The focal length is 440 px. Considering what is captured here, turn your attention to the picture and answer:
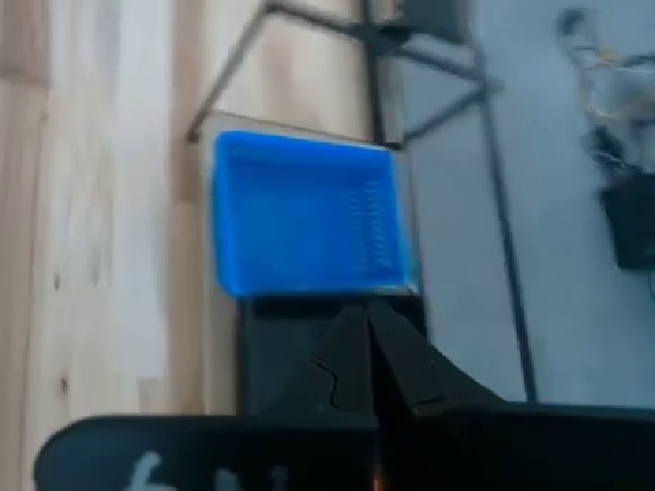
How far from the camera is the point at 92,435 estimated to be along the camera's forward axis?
0.033 metres

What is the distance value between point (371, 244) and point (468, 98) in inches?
76.76

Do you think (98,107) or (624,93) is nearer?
(98,107)

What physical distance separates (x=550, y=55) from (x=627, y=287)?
141.0cm

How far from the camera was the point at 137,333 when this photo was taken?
0.349m

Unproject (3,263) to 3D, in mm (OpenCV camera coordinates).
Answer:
(-235, 13, 311)

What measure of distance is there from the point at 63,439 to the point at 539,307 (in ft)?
7.401

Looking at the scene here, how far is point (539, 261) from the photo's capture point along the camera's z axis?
212.2 centimetres

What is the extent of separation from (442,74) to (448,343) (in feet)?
3.997

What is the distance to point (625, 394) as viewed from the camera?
2.261 metres

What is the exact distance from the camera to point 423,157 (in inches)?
73.03

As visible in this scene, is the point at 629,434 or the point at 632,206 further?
the point at 632,206

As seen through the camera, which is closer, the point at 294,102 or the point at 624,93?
the point at 294,102

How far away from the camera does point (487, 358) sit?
1.790m

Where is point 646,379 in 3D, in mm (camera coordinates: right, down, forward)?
(1706, 720, 2388)

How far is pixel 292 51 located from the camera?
1.610ft

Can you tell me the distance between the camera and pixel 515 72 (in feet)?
7.843
